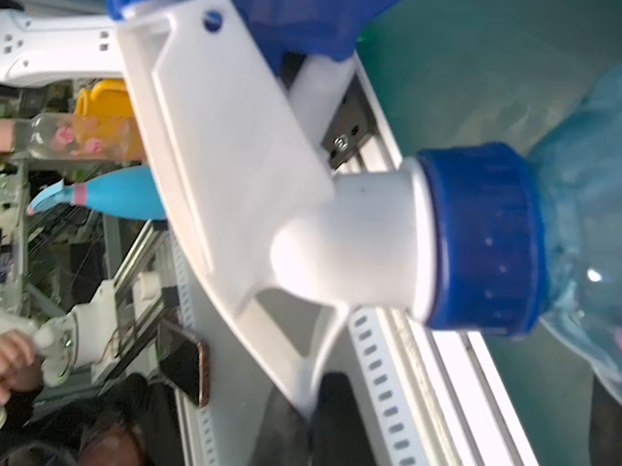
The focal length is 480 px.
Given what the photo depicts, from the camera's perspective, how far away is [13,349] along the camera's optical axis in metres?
0.957

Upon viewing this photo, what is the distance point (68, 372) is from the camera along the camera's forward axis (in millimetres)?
1073

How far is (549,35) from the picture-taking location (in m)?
0.280

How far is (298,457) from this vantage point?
8.3cm

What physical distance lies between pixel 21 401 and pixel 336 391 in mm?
1105

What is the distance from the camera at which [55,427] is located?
101.6 cm

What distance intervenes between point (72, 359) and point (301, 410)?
3.638 feet

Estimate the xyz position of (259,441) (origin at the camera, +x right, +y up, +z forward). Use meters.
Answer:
(-0.009, -0.032, 0.088)

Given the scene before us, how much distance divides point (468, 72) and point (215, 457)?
57.7 centimetres

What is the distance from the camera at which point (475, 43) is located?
1.053 feet

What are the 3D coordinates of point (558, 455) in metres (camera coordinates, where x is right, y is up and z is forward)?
(0.142, -0.115, 0.307)

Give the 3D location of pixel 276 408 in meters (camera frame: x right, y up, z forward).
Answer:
(-0.006, -0.029, 0.095)

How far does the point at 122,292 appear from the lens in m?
0.993

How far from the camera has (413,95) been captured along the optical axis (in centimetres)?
36.9

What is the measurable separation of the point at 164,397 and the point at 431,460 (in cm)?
59.5

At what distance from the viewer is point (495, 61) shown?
12.22 inches

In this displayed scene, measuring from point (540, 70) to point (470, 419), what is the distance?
0.718 feet
